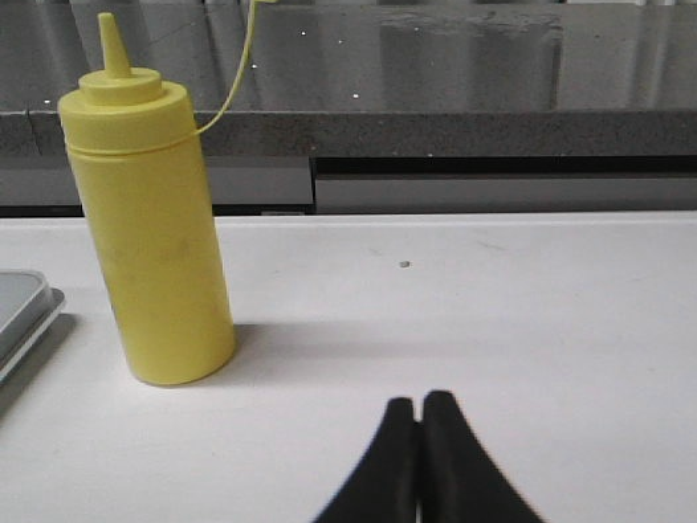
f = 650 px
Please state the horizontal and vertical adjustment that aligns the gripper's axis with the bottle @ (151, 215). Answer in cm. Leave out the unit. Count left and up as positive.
[13.9, -2.0]

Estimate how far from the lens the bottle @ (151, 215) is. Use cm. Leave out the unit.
32.8

